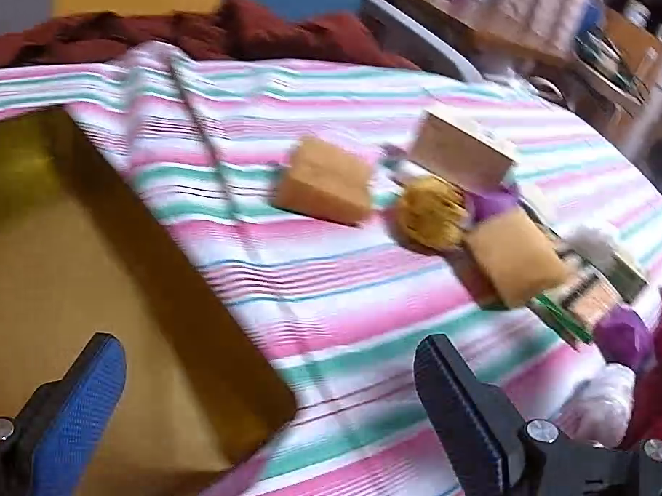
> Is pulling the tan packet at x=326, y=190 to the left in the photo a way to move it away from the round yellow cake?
yes
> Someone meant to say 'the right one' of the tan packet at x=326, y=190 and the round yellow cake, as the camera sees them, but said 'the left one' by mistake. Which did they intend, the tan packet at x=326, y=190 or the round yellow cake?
the round yellow cake
